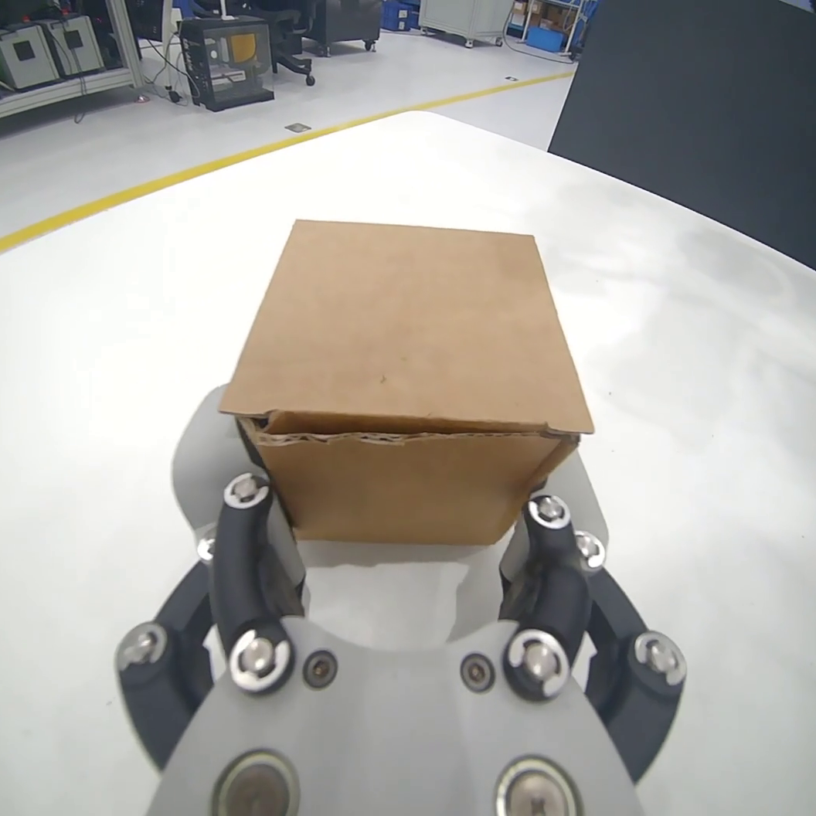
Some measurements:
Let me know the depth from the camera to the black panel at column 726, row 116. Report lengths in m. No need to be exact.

Depth: 0.64m.

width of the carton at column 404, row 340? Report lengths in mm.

Around 84mm, I'd say.

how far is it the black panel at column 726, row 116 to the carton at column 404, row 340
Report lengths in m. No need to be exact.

I'd say 1.00m.

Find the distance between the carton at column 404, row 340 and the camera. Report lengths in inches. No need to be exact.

It's about 4in away.

